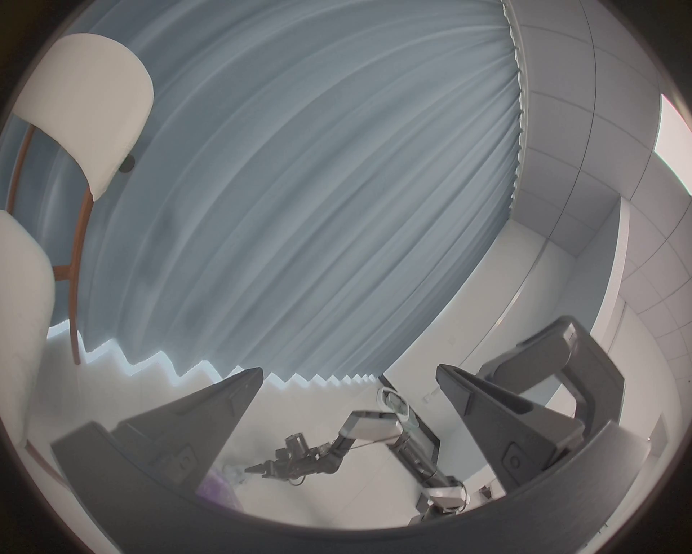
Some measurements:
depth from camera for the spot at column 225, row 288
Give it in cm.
51.6
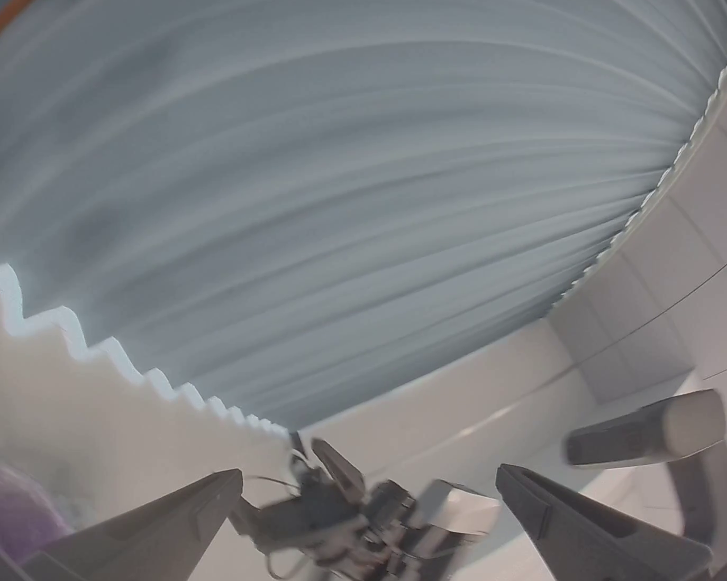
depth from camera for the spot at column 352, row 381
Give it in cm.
161.0
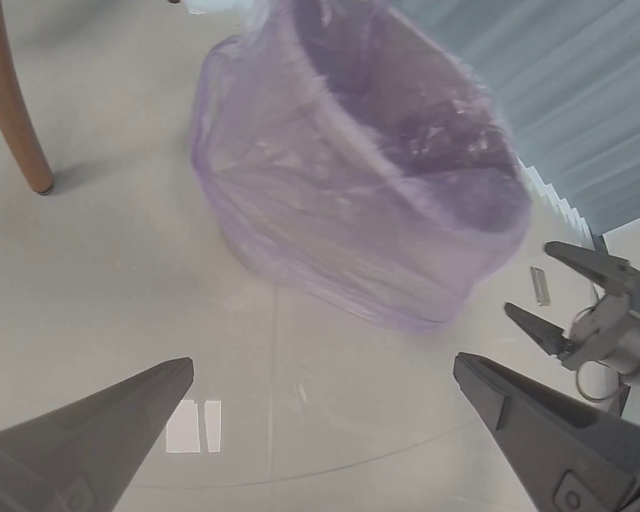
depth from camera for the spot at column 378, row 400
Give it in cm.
34.7
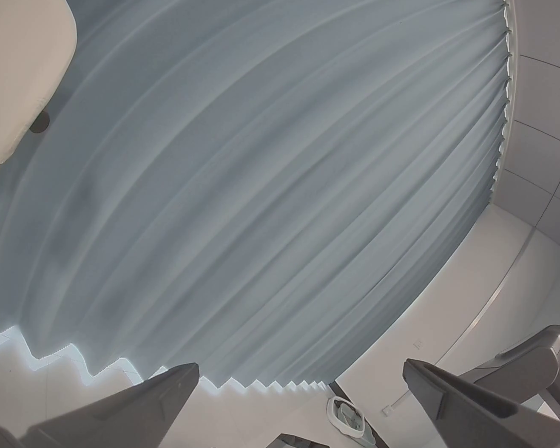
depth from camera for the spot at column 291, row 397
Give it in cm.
129.0
